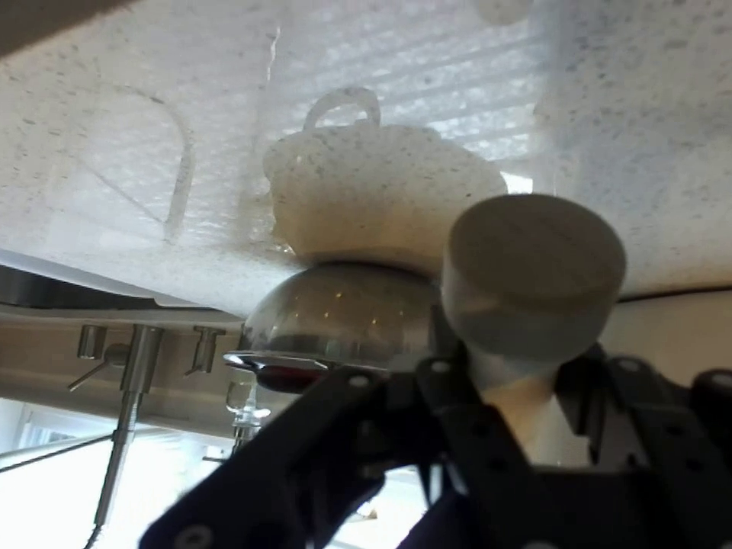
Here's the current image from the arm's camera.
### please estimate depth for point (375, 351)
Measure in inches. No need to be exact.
14in

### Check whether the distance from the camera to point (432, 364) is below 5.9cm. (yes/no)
No

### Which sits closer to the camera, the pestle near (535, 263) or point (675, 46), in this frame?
The pestle near (535, 263)

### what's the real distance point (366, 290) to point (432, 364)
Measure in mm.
255mm

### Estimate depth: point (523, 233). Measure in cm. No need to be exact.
12cm

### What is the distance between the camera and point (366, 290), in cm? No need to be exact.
38cm

